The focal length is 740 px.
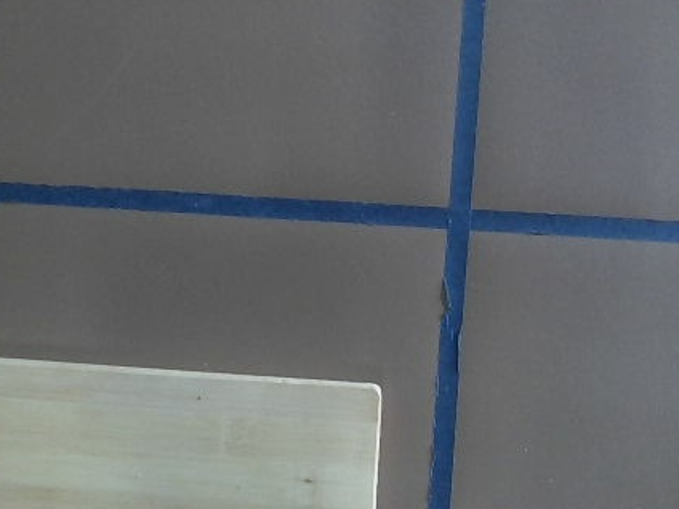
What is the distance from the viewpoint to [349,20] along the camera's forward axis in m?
0.35

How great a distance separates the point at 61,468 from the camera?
33.9 centimetres

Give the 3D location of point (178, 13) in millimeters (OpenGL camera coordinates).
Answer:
(-76, 114, -362)

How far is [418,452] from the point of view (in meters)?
0.34

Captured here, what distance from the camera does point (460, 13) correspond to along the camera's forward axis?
0.35m

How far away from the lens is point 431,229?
344 mm

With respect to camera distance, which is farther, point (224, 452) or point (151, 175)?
point (151, 175)

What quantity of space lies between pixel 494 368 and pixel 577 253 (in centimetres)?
6.6

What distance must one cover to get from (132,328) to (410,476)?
0.483 feet

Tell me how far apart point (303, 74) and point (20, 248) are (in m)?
0.16

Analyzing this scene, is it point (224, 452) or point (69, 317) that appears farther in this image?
point (69, 317)

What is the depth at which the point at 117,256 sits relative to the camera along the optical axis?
35.7cm

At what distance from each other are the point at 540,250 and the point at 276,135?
0.14 m

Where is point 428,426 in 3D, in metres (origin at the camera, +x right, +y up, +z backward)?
(0.041, -0.080, -0.338)

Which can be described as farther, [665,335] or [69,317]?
[69,317]

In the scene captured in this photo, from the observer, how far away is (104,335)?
13.99 inches

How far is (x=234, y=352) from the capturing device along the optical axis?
0.35m

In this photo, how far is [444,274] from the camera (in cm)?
34.2

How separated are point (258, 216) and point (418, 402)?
4.51 inches

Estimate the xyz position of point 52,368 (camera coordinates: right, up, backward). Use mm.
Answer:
(-130, -52, -344)
